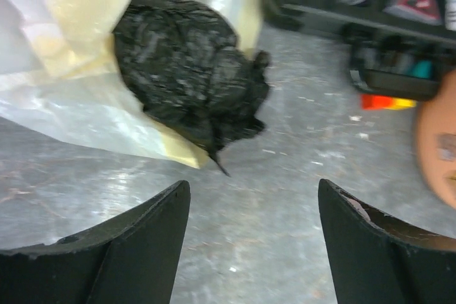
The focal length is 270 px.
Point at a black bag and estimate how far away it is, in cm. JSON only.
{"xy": [186, 69], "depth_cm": 24.0}
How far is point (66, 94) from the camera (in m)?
0.207
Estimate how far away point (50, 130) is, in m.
0.218
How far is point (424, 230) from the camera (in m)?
0.082
